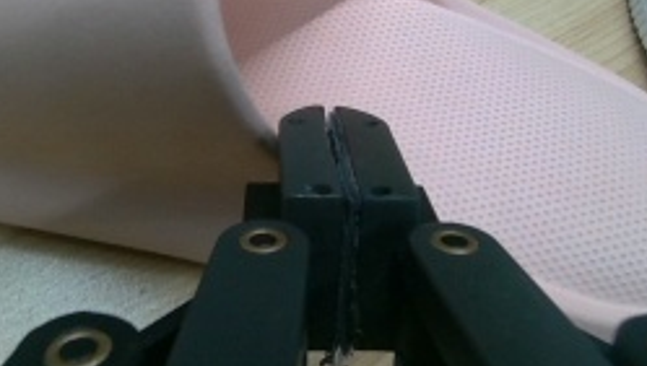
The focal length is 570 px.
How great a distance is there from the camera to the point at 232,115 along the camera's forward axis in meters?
0.097

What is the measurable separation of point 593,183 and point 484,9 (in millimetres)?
76

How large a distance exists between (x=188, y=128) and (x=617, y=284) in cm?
10.1

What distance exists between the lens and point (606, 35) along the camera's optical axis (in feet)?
0.704

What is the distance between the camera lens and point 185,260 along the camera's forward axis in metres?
0.139

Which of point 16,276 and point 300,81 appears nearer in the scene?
point 16,276

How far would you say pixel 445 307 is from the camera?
0.066m

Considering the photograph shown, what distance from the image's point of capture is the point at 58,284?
0.130m

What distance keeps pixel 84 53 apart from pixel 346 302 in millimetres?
58

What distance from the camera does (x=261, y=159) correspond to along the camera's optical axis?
105 millimetres

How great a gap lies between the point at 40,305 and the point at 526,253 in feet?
0.374

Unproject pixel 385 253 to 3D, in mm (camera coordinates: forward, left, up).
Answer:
(84, -9, -10)

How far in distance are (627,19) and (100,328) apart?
0.228 metres

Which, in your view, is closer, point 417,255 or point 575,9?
point 417,255

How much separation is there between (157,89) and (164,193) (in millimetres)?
26

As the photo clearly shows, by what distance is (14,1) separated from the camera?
0.290ft

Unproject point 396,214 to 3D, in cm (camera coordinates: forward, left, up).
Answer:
(8.3, -1.0, -0.5)

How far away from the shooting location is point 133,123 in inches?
3.82

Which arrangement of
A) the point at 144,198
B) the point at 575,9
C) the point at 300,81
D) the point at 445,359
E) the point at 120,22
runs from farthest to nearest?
1. the point at 575,9
2. the point at 300,81
3. the point at 144,198
4. the point at 120,22
5. the point at 445,359

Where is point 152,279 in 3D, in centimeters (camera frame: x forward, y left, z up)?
(13.6, 4.2, -2.3)

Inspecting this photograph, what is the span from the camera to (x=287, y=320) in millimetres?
62

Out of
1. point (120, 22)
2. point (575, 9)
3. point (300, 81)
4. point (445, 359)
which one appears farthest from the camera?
point (575, 9)

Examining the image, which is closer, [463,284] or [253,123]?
[463,284]
